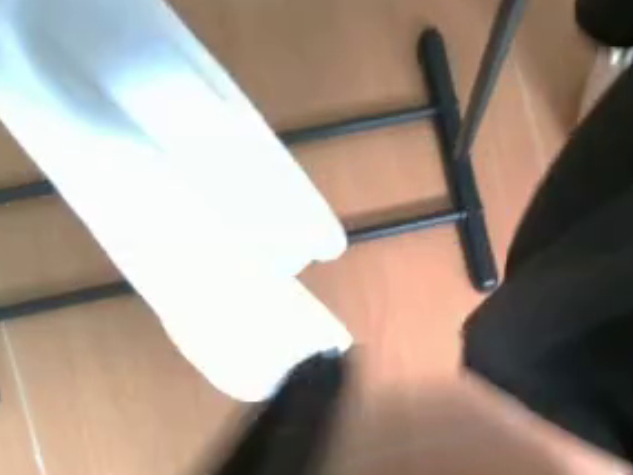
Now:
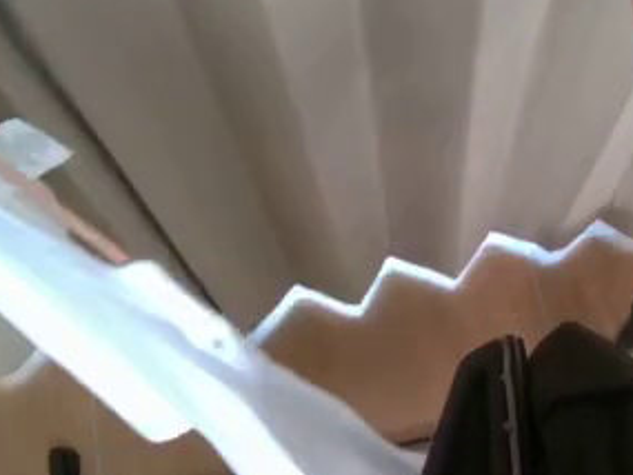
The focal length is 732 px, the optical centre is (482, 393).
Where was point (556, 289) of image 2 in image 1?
out of view
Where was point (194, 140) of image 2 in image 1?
out of view
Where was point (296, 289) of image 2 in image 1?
out of view
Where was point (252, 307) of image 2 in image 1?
out of view
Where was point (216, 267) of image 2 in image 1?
out of view
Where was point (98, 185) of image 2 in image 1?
out of view
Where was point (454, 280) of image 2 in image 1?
out of view
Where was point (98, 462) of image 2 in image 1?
out of view
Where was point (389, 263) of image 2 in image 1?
out of view
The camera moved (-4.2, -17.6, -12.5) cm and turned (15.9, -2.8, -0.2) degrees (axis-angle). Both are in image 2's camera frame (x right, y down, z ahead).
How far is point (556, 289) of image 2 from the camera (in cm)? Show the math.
Match in image 1: out of view, so can't triangulate
Depth by eye ≈ 144.3 cm
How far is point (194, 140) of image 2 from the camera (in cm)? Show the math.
Match in image 1: out of view, so can't triangulate
Depth by eye ≈ 86.3 cm
